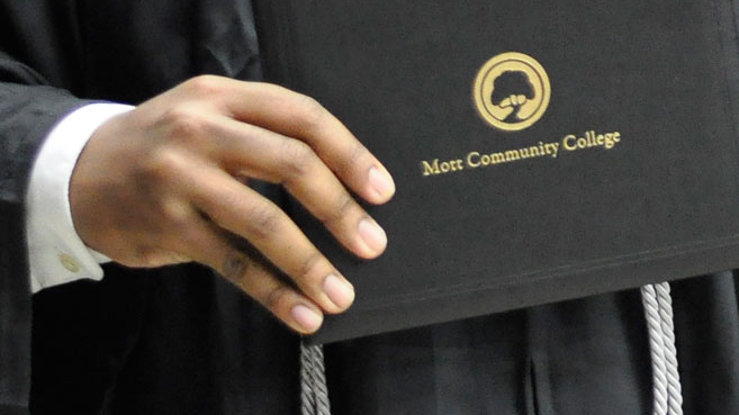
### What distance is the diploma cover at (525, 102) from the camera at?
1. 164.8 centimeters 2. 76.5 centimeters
2. 76.5 centimeters

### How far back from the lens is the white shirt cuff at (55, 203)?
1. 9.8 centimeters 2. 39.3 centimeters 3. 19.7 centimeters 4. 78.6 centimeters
4. 78.6 centimeters

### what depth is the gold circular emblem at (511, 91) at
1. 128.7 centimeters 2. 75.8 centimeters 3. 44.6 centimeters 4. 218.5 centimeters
2. 75.8 centimeters

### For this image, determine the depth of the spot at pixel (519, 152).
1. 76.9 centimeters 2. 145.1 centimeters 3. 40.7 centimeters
1. 76.9 centimeters

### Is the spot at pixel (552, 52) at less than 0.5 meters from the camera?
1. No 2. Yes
1. No

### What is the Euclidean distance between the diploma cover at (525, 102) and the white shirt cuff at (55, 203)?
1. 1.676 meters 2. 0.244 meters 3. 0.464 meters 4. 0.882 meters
2. 0.244 meters

